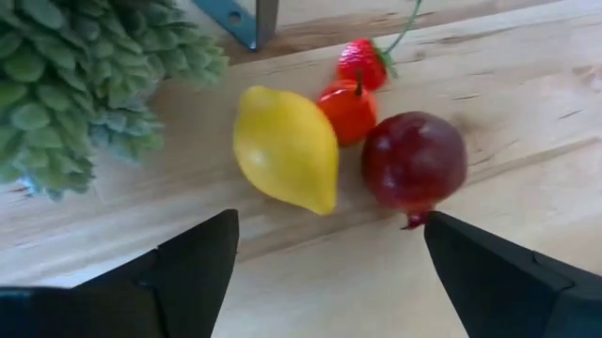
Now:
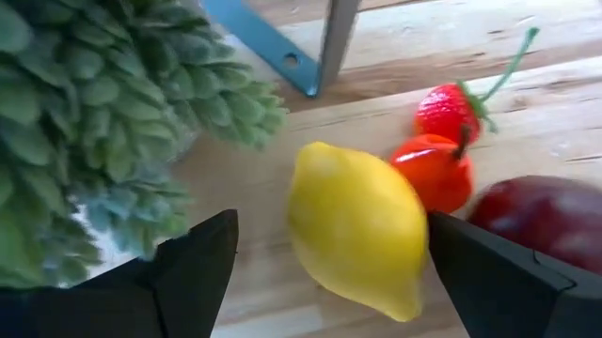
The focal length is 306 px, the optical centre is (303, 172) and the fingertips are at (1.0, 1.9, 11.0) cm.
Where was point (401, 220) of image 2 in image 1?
[317, 143]
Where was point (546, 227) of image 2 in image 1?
[408, 146]
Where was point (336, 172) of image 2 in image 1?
[270, 107]
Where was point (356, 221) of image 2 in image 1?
[285, 142]
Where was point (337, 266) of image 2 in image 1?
[274, 177]
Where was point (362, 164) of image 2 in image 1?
[289, 101]
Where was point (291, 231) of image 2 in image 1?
[238, 155]
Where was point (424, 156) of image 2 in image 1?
[337, 95]
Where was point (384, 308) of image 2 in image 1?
[308, 205]
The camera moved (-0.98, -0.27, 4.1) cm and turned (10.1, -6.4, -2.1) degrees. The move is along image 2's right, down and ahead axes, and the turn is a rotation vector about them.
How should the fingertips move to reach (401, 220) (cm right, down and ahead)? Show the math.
Match in image 1: (317, 143)
Lens distortion: small
Without the rotation = (317, 143) rotated by (-10.1, 6.4, 2.1) degrees = (352, 198)
Disparity in x = 352 − 401 = -49 px
Pixels from centre = 352 − 303 = 49 px
Depth = (focal length × move right − pixels from centre × move ahead) ÷ disparity = (306 × (-0.98) − 49 × 4.1) ÷ (-49) = (-299.88 − 200.9) ÷ (-49) = -500.78 ÷ (-49) = 10.2 cm
Right of the camera = (x − centre x) × depth ÷ focal length = (401 − 303) × 10.2 ÷ 306 = 3.3 cm
Down from the camera = (y − centre y) × depth ÷ focal length = (220 − 172) × 10.2 ÷ 306 = 1.6 cm
From the fingertips = (right, down, depth) − fingertips = (3.3, 1.6, 10.2) − (1.0, 1.9, 11.0) = (2.3, -0.3, -0.8) cm
Is that point where the fingertips would close? maybe
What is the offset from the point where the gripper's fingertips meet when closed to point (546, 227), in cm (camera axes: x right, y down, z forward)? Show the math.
Match in image 1: (408, 146)
Lens distortion: small
Without the rotation = (408, 146) rotated by (-10.1, 6.4, 2.1) degrees = (448, 205)
Disparity in x = 448 − 546 = -98 px
Pixels from centre = 448 − 303 = 145 px
Depth = (focal length × move right − pixels from centre × move ahead) ÷ disparity = (306 × (-0.98) − 145 × 4.1) ÷ (-98) = (-299.88 − 594.5) ÷ (-98) = -894.38 ÷ (-98) = 9.1 cm
Right of the camera ≈ 7.4 cm
Down from the camera ≈ 1.7 cm
From the fingertips = (right, down, depth) − fingertips = (7.4, 1.7, 9.1) − (1.0, 1.9, 11.0) = (6.4, -0.2, -1.9) cm
Is that point where the fingertips would close? no
